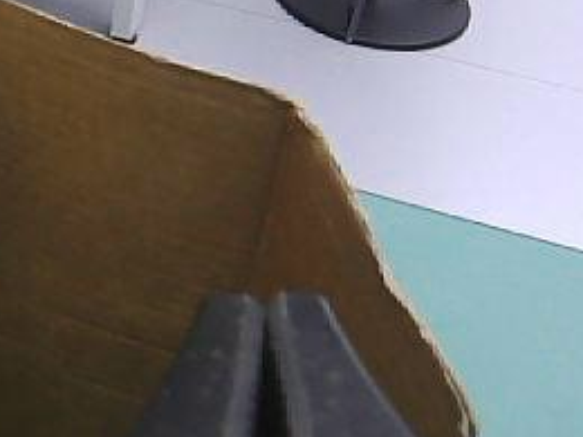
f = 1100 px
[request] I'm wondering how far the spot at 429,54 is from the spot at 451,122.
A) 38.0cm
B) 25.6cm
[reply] B) 25.6cm
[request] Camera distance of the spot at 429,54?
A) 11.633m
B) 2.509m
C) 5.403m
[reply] B) 2.509m
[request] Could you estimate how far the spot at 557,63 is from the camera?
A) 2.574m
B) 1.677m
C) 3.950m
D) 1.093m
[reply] A) 2.574m
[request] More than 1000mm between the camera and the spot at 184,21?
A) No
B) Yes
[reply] B) Yes
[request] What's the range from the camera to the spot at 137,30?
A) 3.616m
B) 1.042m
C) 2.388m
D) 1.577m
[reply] C) 2.388m
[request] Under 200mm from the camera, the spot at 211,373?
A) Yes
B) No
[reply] A) Yes
